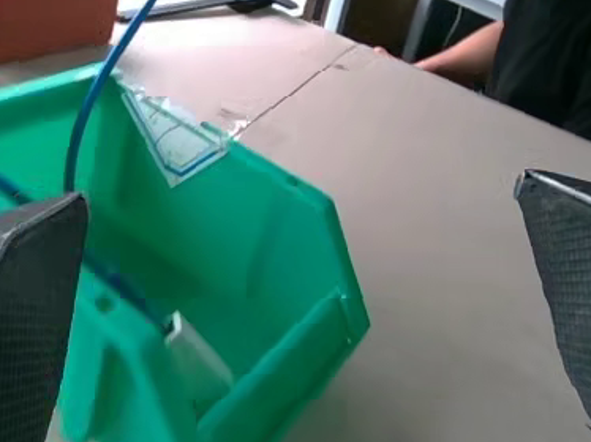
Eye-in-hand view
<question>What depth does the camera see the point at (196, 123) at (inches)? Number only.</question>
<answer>11.5</answer>
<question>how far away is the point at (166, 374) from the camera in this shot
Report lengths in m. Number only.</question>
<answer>0.185</answer>
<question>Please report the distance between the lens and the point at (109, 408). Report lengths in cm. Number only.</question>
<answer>21.3</answer>
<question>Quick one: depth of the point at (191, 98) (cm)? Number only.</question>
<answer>49.0</answer>
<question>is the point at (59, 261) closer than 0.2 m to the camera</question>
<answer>Yes.</answer>
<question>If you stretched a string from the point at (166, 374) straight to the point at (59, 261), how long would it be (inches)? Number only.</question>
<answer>4.2</answer>
